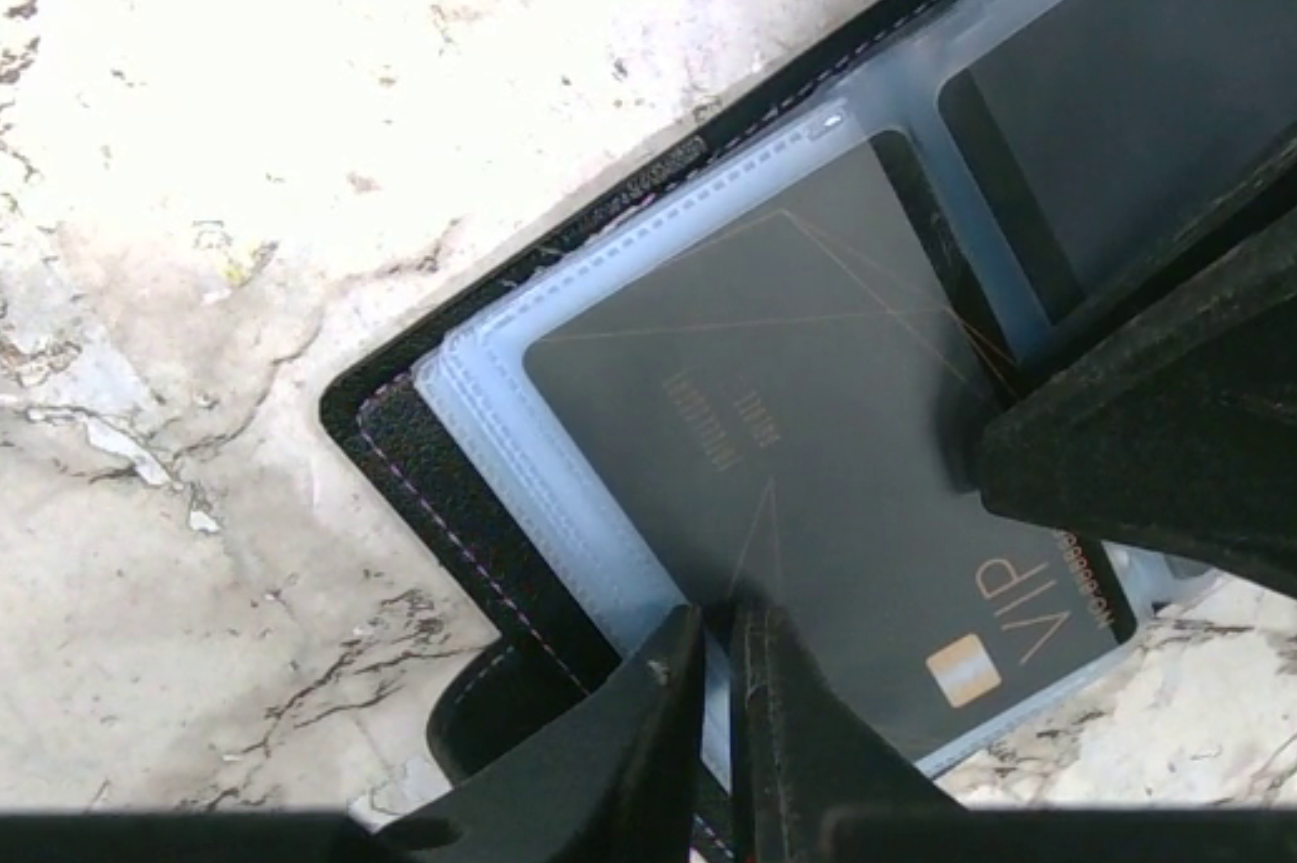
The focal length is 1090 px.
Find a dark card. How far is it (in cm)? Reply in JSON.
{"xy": [766, 387], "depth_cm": 14.0}
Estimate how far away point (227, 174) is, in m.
0.12
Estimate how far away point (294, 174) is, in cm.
12.6
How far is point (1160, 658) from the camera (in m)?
0.19
